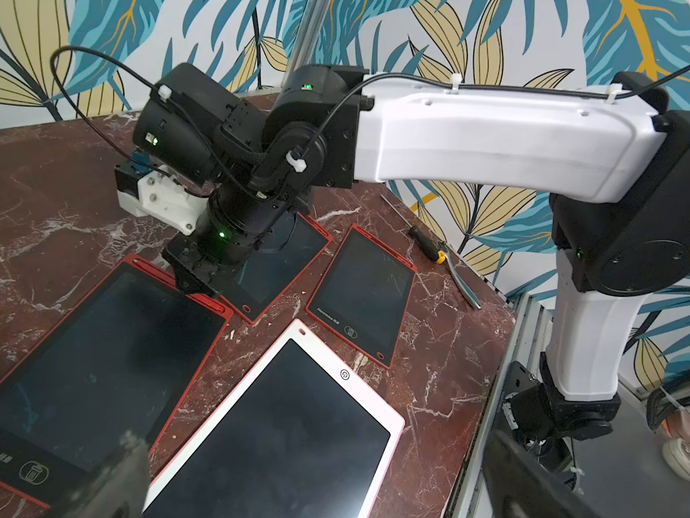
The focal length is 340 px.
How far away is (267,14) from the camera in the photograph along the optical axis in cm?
67.8

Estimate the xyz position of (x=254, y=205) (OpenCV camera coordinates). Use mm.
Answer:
(-75, -41, 270)

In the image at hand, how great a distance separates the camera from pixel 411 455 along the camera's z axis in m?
0.428

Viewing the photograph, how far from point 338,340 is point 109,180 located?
380 millimetres

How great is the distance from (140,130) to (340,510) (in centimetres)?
37.7

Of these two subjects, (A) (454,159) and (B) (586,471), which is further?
(B) (586,471)

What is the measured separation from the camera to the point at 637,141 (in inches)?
8.90

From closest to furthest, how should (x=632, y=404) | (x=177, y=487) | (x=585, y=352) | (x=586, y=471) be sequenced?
(x=177, y=487), (x=585, y=352), (x=586, y=471), (x=632, y=404)

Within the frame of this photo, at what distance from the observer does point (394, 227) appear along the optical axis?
693 millimetres

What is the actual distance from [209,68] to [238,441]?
0.633 metres

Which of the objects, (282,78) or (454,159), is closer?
(454,159)

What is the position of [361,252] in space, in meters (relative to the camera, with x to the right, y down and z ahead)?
(0.027, -0.010, 0.599)

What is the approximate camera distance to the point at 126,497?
7.9 cm

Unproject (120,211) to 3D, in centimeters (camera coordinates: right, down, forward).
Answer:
(-29.9, -5.9, 42.2)

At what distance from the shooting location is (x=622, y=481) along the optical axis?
569 millimetres

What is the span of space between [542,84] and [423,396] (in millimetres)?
533

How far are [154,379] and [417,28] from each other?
0.727m

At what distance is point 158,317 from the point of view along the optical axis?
366mm

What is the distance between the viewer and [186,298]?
0.395 m

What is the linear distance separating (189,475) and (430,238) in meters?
0.564

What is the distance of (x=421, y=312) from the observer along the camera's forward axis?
587mm

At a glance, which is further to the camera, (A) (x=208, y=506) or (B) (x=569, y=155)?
(A) (x=208, y=506)

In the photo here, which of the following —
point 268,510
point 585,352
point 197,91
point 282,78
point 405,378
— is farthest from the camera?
point 282,78
